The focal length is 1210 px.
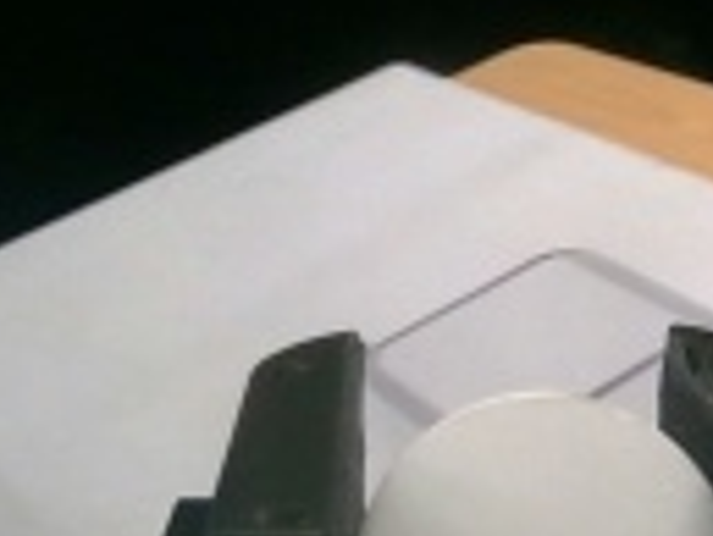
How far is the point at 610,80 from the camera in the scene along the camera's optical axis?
63.3cm

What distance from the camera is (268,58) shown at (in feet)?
2.828

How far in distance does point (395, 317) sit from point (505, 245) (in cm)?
6.0

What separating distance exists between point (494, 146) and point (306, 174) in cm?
8.9

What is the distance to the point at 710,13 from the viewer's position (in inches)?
42.89

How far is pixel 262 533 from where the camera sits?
0.242 ft

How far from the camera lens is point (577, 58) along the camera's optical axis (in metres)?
0.664

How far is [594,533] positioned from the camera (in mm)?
83

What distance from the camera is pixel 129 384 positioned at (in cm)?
46.1

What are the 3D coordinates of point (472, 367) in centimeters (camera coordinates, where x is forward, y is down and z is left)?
(42.7, 3.6, -4.2)

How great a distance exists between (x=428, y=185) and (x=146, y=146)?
33.4cm

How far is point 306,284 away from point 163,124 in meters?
0.370

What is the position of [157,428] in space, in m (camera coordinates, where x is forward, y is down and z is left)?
(0.433, 0.058, 0.071)

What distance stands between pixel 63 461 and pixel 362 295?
13.2cm

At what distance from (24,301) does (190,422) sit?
13.3 centimetres

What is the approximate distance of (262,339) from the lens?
468 mm

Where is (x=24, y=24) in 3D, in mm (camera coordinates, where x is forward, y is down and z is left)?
(767, -149, 204)

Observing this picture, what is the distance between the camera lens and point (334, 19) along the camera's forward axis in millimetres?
884
